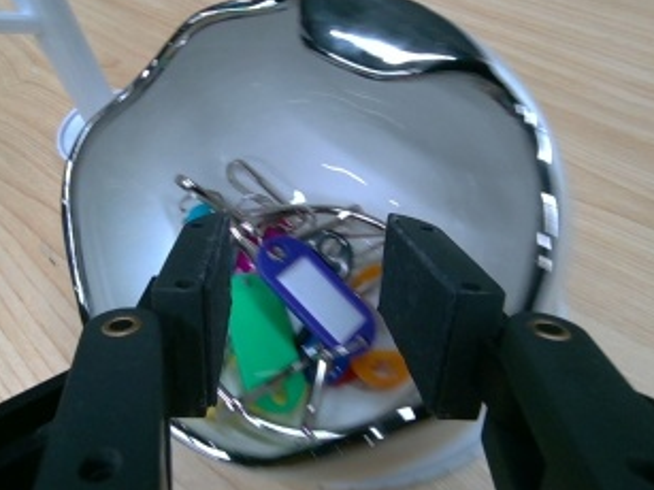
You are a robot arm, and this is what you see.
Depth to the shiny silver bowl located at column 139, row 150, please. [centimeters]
Approximately 15.6 cm.
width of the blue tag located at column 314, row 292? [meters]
Somewhere near 0.018 m.
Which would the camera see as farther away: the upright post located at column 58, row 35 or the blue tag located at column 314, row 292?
The farther one is the upright post.
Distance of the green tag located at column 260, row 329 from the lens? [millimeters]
The depth is 149 mm.
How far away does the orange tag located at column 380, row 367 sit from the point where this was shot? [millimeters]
It's roughly 148 mm from the lens.
